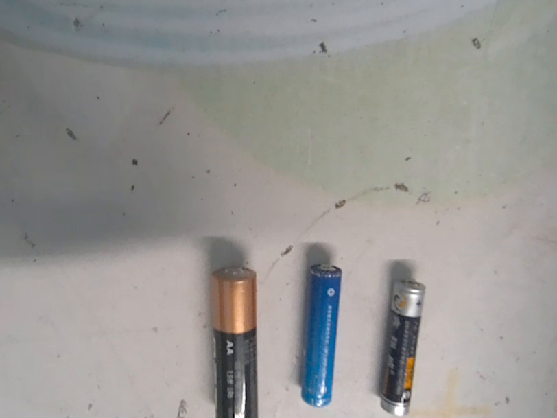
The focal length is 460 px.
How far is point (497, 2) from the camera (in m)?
0.14
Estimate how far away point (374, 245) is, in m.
0.15
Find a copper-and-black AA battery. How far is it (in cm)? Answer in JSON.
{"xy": [232, 281], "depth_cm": 13.9}
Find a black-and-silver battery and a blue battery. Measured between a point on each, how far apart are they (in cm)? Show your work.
Black-and-silver battery: pixel (410, 292), depth ≈ 14.9 cm
Blue battery: pixel (323, 275), depth ≈ 14.5 cm
Gap in the image plane ≈ 3.0 cm
Depth gap = 14.9 − 14.5 = 0.4 cm
Distance = √(gap in the image plane² + depth gap²) = √(3.0² + 0.4²) = 3.0 cm
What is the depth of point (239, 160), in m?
0.14
